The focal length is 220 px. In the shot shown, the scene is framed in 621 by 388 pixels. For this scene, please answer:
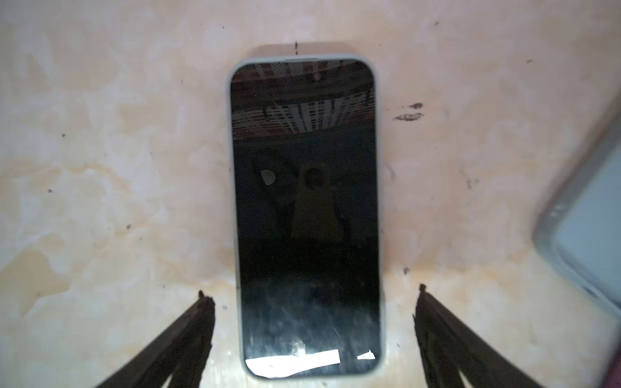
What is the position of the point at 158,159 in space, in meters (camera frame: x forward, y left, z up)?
(0.113, 0.081, 0.015)

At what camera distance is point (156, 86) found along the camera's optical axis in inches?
4.40

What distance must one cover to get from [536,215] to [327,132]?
0.12 metres

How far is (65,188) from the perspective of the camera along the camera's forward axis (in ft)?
0.37

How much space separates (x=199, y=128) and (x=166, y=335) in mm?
86

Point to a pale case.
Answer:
(592, 223)

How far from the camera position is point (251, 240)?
0.359 ft

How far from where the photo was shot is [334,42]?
113 mm

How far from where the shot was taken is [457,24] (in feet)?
0.37

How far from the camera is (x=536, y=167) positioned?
0.12 m

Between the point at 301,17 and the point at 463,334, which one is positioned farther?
the point at 301,17

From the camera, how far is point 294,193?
109 millimetres

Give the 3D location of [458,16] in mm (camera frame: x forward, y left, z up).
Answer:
(113, -75, 85)

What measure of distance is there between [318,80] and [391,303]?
115 millimetres

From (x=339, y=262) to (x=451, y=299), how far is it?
65 mm

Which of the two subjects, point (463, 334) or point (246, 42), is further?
point (246, 42)

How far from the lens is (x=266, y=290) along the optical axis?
0.11 metres
